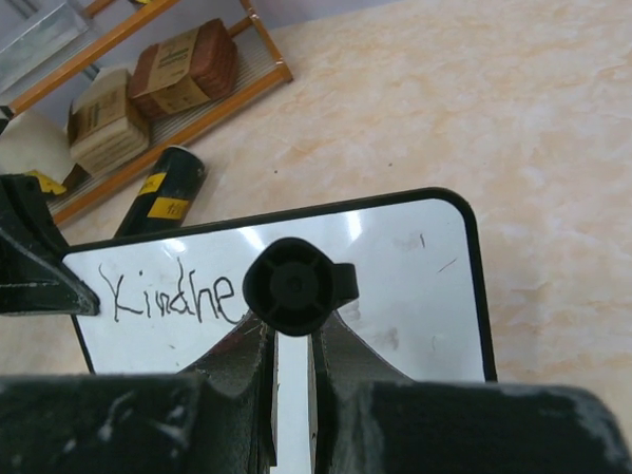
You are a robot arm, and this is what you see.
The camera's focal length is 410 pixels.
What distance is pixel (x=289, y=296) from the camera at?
0.075 metres
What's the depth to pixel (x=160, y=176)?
0.486 metres
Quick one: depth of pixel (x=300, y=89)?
0.550 metres
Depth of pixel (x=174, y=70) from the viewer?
0.557 metres
